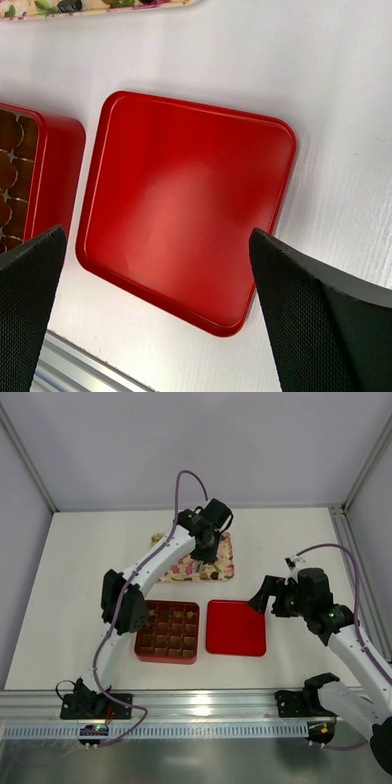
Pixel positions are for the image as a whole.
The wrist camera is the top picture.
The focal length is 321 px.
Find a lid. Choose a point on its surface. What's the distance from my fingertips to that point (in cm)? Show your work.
Where the fingertips would meet: at (155, 234), depth ≈ 14.9 cm
Lid: at (185, 208), depth ≈ 28.7 cm
Ahead = object depth − fingertip depth = 28.7 − 14.9 = 13.8 cm
Right of the fingertips ≈ 2.4 cm
Down from the fingertips ≈ -0.6 cm
Distance = √(ahead² + right² + down²) = √(13.8² + 2.4² + (-0.6)²) = 14.0 cm
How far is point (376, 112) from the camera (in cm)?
21.5
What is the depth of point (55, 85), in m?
0.354
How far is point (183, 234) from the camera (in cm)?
29.0
